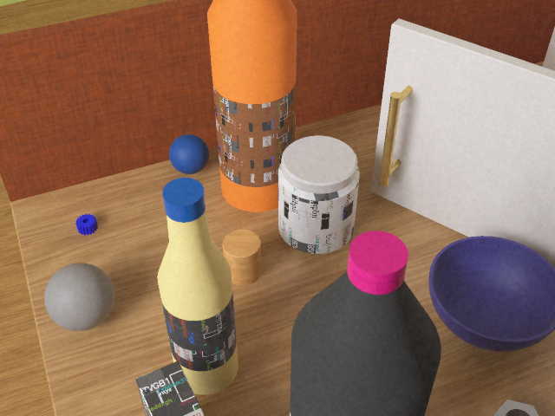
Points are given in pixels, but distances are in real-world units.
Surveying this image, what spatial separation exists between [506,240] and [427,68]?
19.2cm

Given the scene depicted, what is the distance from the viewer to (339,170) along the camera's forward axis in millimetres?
710

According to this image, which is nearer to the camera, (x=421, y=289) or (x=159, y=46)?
(x=421, y=289)

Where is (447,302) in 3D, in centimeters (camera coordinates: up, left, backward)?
(-9.6, -17.2, -71.0)

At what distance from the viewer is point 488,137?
2.262ft

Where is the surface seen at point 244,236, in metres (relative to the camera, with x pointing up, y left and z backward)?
(-0.029, 0.034, -0.727)

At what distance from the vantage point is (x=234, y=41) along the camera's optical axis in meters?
0.661

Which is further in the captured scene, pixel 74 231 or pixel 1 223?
pixel 1 223

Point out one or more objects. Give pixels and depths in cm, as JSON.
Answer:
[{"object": "ball", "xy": [189, 154], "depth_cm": 83.1}, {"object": "gear", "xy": [87, 224], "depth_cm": 78.7}]

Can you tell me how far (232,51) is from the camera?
67.0 cm

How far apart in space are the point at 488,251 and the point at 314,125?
312 mm

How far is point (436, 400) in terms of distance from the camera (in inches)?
25.30

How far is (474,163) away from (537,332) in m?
0.178

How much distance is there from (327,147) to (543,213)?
22.8 centimetres

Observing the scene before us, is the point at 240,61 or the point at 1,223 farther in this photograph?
the point at 1,223

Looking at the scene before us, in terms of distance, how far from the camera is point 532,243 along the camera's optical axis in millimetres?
736

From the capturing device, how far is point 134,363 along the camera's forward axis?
0.672 meters

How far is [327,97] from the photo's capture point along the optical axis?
1080mm
